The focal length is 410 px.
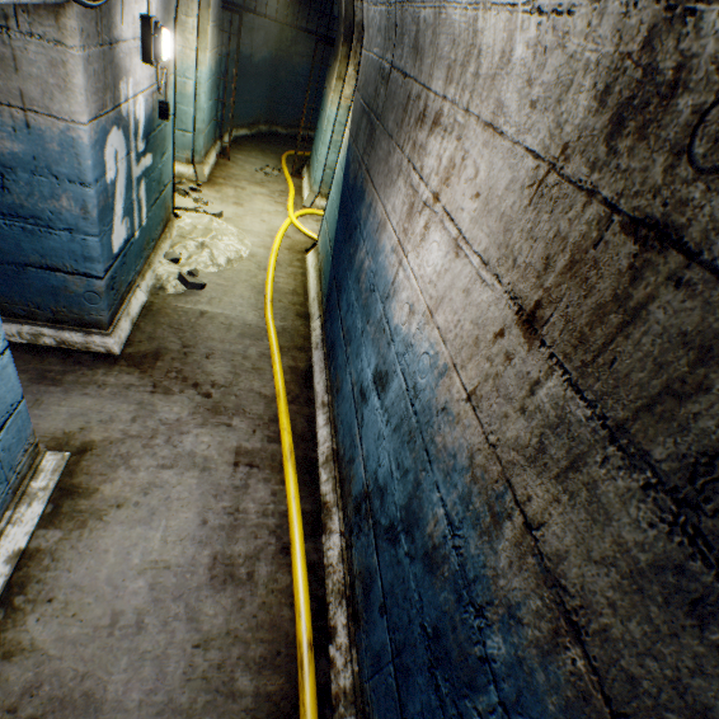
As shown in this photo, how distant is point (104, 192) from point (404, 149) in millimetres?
1904

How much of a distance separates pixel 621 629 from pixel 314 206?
6.65 metres

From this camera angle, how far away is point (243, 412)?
3042mm

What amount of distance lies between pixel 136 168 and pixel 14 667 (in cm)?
312

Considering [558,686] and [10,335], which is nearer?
[558,686]

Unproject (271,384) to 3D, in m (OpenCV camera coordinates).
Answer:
(-0.74, 0.20, 3.34)

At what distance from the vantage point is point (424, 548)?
1468 mm

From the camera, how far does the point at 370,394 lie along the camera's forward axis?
7.50ft

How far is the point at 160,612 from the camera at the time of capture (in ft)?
6.49

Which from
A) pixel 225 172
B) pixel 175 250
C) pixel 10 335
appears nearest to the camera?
pixel 10 335

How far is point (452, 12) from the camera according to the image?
166 cm

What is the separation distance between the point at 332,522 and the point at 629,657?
1929 millimetres

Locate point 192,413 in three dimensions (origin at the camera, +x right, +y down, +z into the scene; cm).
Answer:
(-121, 39, 290)

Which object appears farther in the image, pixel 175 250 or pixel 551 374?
pixel 175 250

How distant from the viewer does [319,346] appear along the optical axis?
3.74 m

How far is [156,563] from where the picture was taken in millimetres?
2132

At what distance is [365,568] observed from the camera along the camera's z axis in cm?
200

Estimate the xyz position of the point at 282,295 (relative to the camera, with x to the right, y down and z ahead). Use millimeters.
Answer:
(-843, -701, 4384)

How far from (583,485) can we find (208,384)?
281cm

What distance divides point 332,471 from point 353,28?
558 centimetres

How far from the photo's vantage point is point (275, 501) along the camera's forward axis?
259cm

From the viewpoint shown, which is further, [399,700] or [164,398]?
[164,398]

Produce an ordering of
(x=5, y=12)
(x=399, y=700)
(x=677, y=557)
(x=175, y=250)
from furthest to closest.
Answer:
(x=175, y=250), (x=5, y=12), (x=399, y=700), (x=677, y=557)
